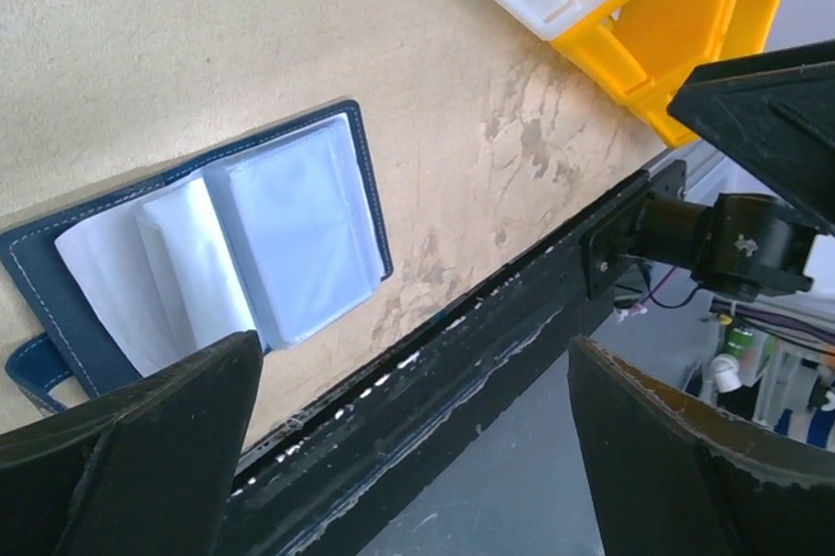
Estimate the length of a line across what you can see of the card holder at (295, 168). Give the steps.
Actual size ≈ 15.7 cm
Opposite edges: (42, 323), (378, 199)
Size in the image = √((378 - 42)² + (323 - 199)²) = 358 px
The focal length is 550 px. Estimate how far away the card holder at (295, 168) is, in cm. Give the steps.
Depth = focal length × actual size / size in the image = 550 × 15.7 / 358 = 24.1 cm
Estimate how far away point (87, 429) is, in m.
0.080
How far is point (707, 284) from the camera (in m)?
0.467
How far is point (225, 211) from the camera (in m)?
0.232
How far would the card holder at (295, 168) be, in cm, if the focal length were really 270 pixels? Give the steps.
Depth = focal length × actual size / size in the image = 270 × 15.7 / 358 = 11.8 cm
